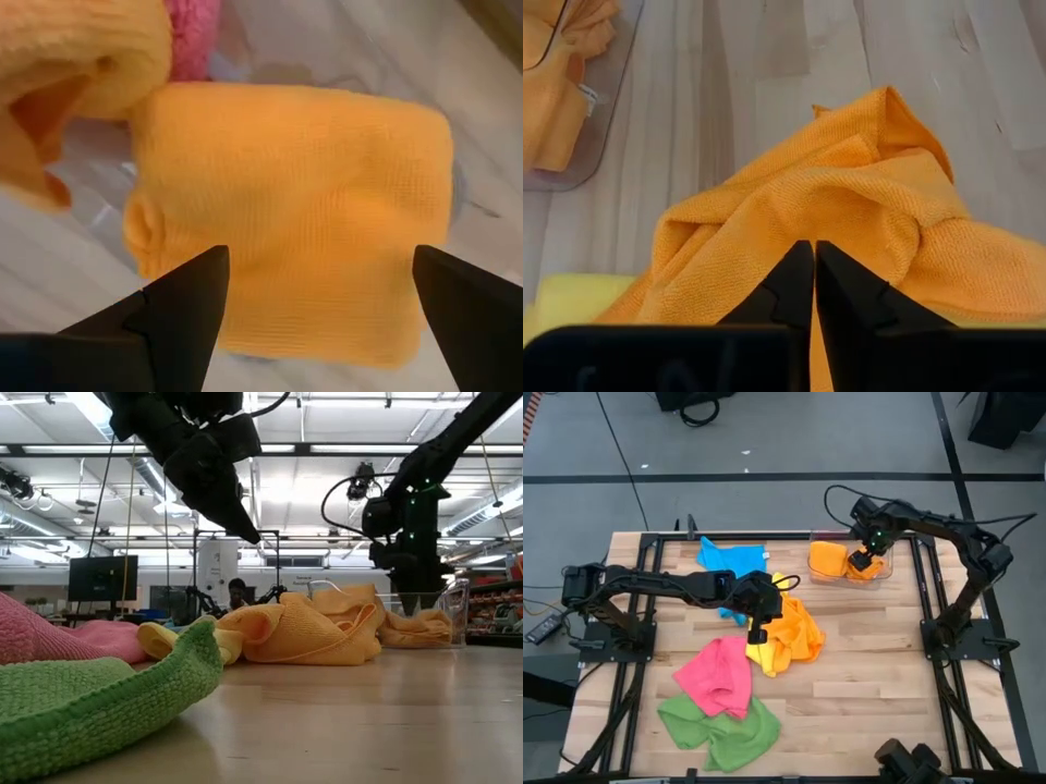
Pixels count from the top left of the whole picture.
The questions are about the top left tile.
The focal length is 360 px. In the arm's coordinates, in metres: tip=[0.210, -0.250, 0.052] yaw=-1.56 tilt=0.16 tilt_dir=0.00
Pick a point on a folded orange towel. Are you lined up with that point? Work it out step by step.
Folded orange towel: at (297, 219)
Going straight down, the gripper lands at: (324, 238)
Error right in the image ≈ -0.010 m
Error up in the image ≈ 0.007 m
Image right, in the arm's axes = (cos(yaw), sin(yaw)) = (cos(-1.56), sin(-1.56)) = (0.011, -1.000)
Image up, in the arm's axes = (-sin(yaw), cos(yaw)) = (1.000, 0.011)
Move = error right × image right + error up × image up = -0.010 × (0.011, -1.000) + 0.007 × (1.000, 0.011) = (0.007, 0.010) m
New position = tip + move = (0.210, -0.250) + (0.007, 0.010) = (0.217, -0.240) m
Distance to move = √(0.007² + 0.010²) = 0.012 m
Lined up (within 0.02 m)? 0.012 < 0.02, so yes
